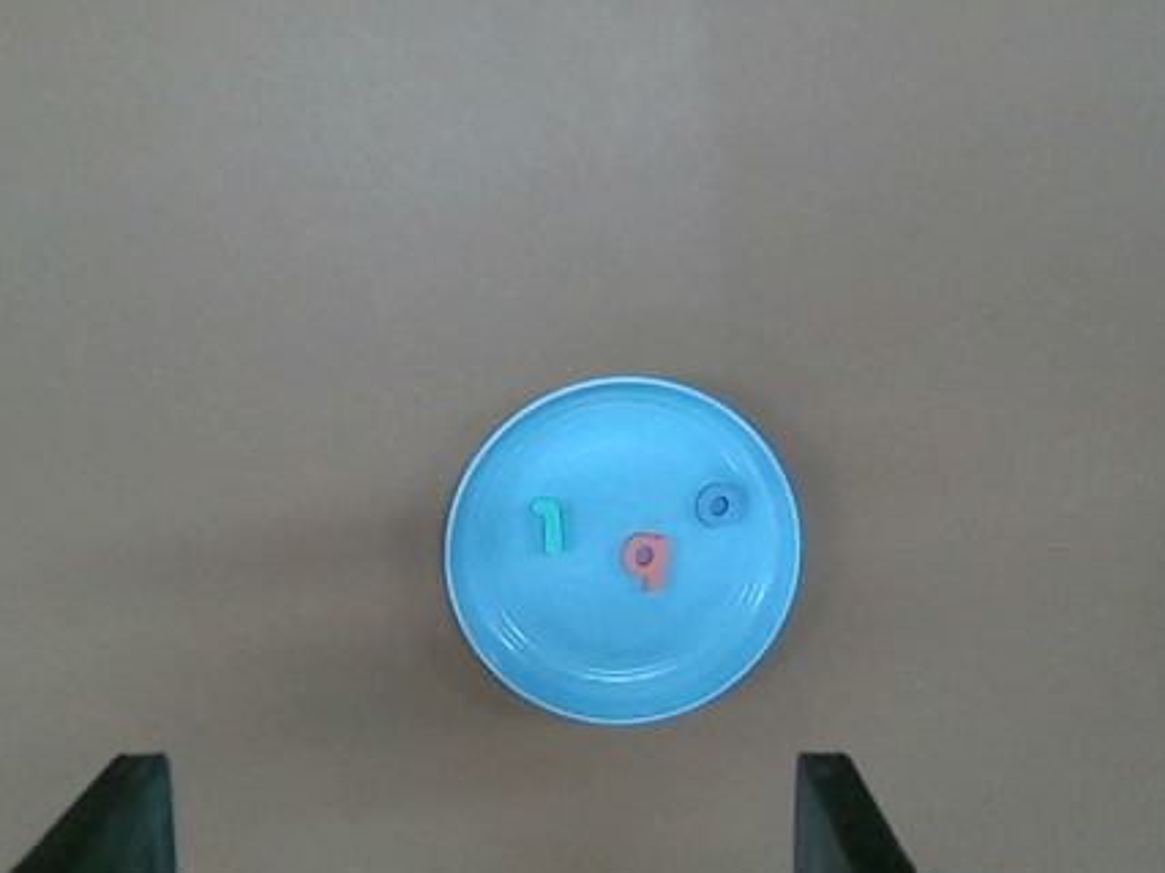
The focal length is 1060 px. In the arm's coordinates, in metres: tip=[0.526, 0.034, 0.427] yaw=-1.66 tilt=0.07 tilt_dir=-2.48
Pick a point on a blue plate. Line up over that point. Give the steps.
Blue plate: pixel (620, 555)
Going straight down, the gripper lands at: (498, 380)
Error right in the image ≈ 0.067 m
Error up in the image ≈ -0.101 m
Image right, in the arm's axes = (cos(yaw), sin(yaw)) = (cos(-1.66), sin(-1.66)) = (-0.089, -0.996)
Image up, in the arm's axes = (-sin(yaw), cos(yaw)) = (0.996, -0.089)
Move = error right × image right + error up × image up = 0.067 × (-0.089, -0.996) + (-0.101) × (0.996, -0.089) = (-0.107, -0.058) m
New position = tip + move = (0.526, 0.034) + (-0.107, -0.058) = (0.419, -0.024) m
Length of the move = √((-0.107)² + (-0.058)²) = 0.122 m
Lined up to begin with (within 0.02 m)? 0.122 ≥ 0.02, so no
